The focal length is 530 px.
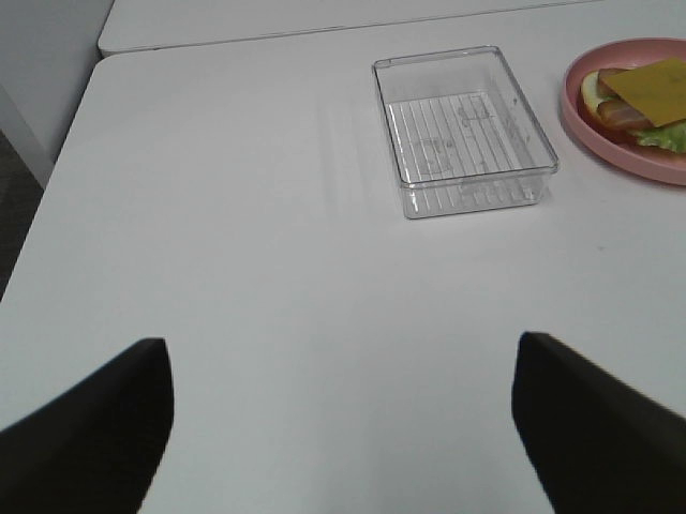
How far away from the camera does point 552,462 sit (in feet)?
0.340

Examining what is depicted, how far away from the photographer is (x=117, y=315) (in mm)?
432

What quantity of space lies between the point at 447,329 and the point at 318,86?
345 millimetres

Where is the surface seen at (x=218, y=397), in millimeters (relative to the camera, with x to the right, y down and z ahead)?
(-88, 117, 379)

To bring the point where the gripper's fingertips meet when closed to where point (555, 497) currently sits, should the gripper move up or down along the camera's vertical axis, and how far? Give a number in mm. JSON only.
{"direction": "down", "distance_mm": 19}

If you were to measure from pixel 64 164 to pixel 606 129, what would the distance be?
21.40 inches

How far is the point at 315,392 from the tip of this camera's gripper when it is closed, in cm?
26.8

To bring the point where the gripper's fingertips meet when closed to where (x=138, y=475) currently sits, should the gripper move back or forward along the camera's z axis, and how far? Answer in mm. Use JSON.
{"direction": "back", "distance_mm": 18}

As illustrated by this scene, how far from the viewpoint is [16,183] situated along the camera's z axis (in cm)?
159.0

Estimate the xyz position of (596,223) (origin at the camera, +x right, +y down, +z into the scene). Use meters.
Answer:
(0.220, -0.009, 0.459)

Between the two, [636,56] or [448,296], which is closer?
[448,296]

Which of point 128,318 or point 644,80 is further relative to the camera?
point 644,80

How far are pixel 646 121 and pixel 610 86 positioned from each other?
49mm

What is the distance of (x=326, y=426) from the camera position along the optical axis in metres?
0.359

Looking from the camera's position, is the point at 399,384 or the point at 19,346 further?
the point at 19,346

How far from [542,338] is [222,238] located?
0.395m

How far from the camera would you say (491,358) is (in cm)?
38.3

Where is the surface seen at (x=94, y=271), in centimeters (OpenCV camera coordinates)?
(-21.4, 3.3, 46.3)

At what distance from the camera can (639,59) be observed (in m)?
0.581

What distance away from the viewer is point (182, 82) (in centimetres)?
64.3

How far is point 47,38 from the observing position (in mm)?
594

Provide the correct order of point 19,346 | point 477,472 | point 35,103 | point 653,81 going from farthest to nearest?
point 35,103 > point 653,81 > point 19,346 > point 477,472

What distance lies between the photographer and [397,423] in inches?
14.07

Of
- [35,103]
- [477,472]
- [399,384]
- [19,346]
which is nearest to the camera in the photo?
[477,472]

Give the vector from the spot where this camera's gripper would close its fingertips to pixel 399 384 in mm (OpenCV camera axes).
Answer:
(41, 76, 254)

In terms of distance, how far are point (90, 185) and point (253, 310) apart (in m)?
0.239

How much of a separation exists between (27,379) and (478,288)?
35.1 cm
